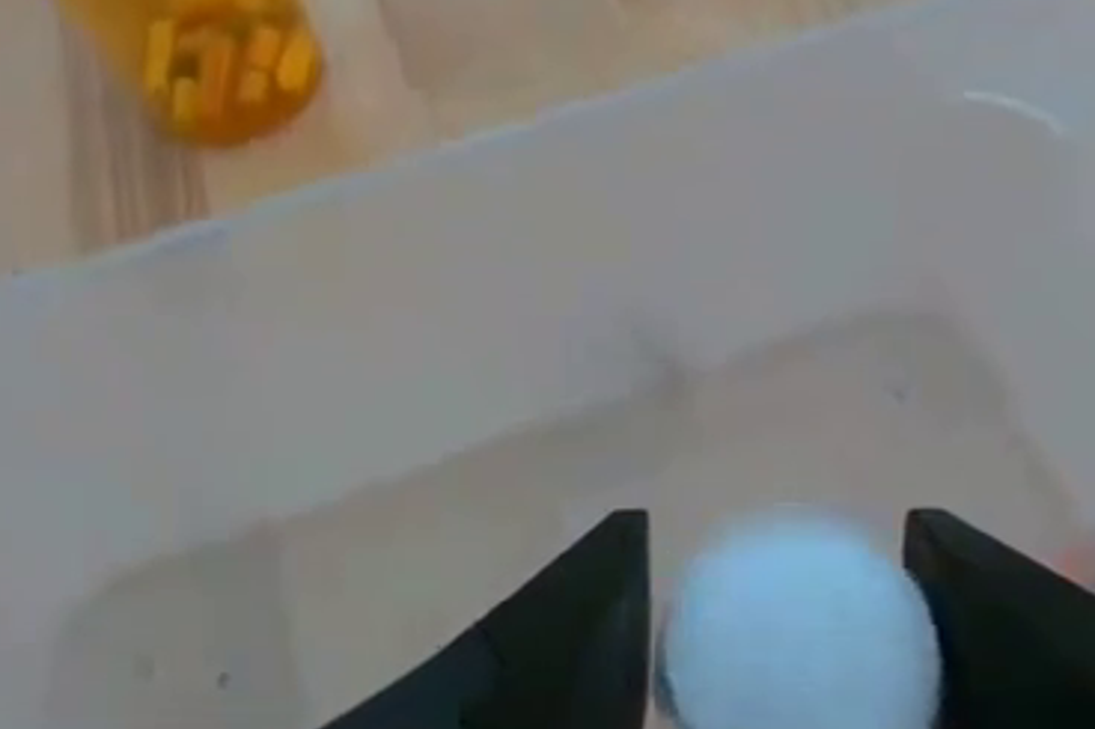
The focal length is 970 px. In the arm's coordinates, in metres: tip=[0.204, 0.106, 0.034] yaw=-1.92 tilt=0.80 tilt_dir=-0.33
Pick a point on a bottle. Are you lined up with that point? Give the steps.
Bottle: pixel (798, 650)
Going straight down, the gripper lands at: (776, 546)
Offset right in the picture ≈ 0.001 m
Offset up in the picture ≈ -0.014 m
Picture right, in the arm's axes = (cos(yaw), sin(yaw)) = (cos(-1.92), sin(-1.92)) = (-0.342, -0.940)
Picture up, in the arm's axes = (-sin(yaw), cos(yaw)) = (0.940, -0.342)
Move = offset right × picture right + offset up × picture up = 0.001 × (-0.342, -0.940) + (-0.014) × (0.940, -0.342) = (-0.014, 0.004) m
Goal = tip + move = (0.204, 0.106) + (-0.014, 0.004) = (0.190, 0.110) m
Length of the move = √((-0.014)² + 0.004²) = 0.015 m
Lined up (within 0.02 m)? 0.015 < 0.02, so yes
